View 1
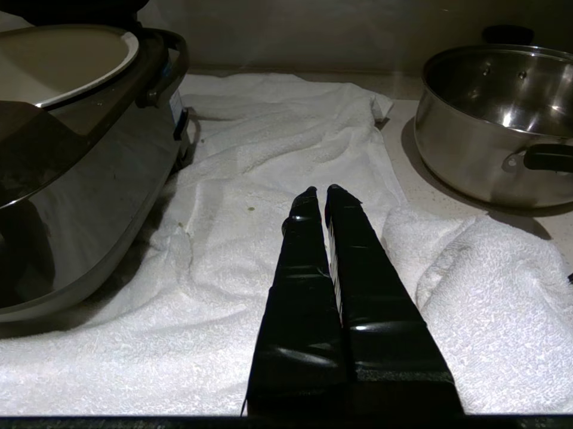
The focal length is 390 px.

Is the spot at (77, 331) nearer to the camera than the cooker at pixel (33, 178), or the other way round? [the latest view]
The cooker at pixel (33, 178).
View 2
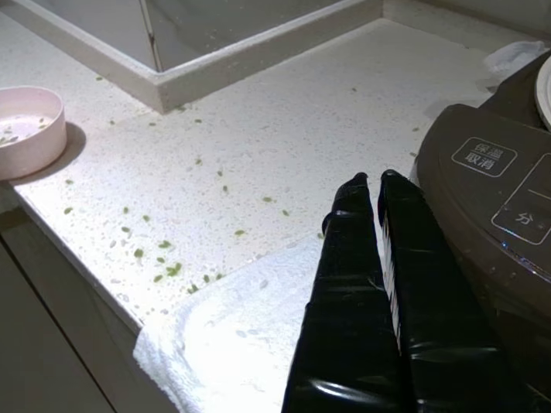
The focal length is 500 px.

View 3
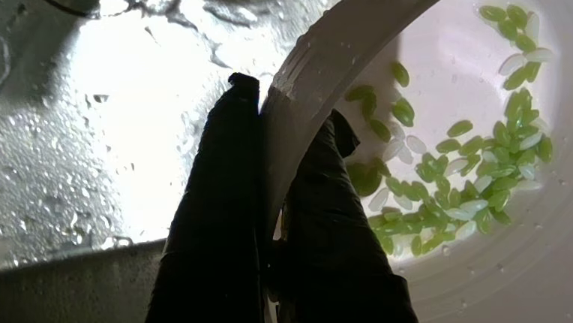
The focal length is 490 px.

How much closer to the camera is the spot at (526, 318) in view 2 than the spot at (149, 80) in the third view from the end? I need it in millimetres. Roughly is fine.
214mm.
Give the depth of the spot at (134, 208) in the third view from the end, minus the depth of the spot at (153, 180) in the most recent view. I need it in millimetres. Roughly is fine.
-85mm.
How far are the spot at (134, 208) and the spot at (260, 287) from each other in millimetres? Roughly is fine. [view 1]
135mm.
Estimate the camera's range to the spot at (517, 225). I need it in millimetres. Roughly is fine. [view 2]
167mm.
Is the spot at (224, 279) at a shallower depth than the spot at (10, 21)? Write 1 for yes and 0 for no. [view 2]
1
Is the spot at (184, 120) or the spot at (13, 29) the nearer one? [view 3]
The spot at (13, 29).
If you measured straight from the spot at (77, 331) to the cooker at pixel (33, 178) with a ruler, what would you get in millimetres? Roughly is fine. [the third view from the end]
148mm.
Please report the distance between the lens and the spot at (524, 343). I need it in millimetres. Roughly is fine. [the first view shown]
256mm.
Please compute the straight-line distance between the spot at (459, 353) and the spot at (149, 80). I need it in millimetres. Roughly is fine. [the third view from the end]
351mm.
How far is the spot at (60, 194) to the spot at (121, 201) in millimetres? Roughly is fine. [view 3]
55mm.
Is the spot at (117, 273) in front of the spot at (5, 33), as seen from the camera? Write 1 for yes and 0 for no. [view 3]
0
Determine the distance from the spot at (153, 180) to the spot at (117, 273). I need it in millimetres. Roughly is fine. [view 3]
94mm.
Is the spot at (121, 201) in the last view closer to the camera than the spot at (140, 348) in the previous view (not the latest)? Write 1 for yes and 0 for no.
0
